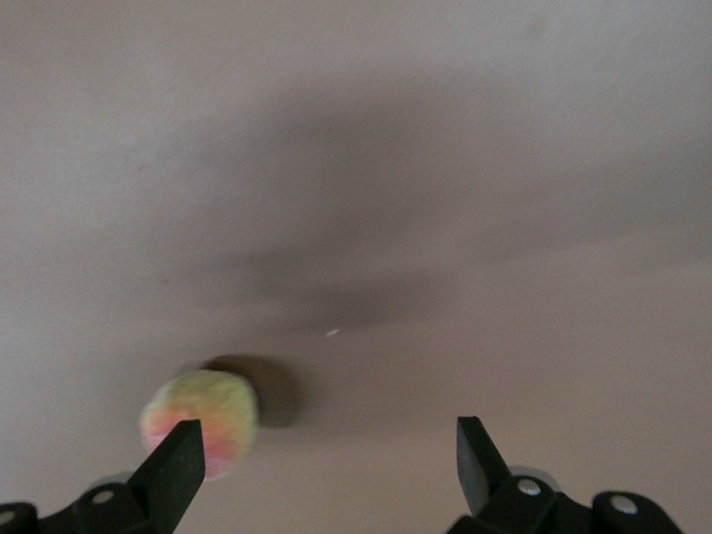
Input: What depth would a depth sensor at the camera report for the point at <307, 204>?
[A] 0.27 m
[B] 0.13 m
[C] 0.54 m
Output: [A] 0.27 m
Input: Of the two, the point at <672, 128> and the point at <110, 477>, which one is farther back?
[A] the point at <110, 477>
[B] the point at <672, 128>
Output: [A] the point at <110, 477>
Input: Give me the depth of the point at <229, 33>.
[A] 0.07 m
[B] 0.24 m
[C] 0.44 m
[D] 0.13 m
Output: [B] 0.24 m
